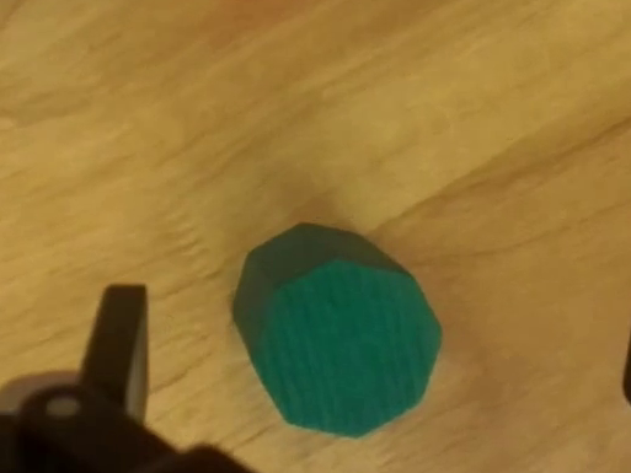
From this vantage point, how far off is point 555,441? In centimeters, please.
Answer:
24 centimeters, roughly.
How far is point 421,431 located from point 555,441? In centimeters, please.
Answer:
Approximately 4 centimeters.
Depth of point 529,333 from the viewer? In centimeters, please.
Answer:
24 centimeters or so.
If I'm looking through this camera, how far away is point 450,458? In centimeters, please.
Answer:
Point 450,458 sits about 24 centimeters away.
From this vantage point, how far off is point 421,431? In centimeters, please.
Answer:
23 centimeters from the camera.
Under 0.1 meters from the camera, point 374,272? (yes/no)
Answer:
No.
